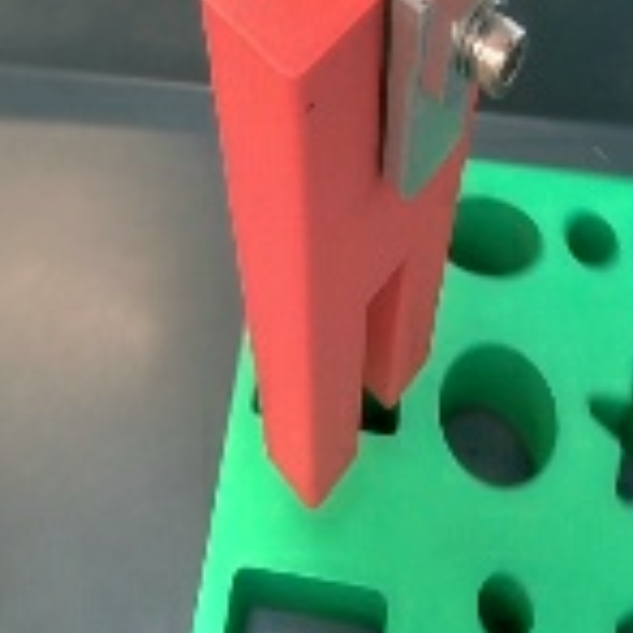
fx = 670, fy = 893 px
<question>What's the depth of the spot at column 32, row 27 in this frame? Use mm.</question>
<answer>446 mm</answer>
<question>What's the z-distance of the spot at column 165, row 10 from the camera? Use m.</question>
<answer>0.424 m</answer>
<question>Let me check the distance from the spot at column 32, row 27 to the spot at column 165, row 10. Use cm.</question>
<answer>9.8 cm</answer>
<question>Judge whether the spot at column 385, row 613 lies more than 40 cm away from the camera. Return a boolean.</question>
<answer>false</answer>
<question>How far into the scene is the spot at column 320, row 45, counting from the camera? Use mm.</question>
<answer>101 mm</answer>
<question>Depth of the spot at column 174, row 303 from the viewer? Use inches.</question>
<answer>15.2 in</answer>
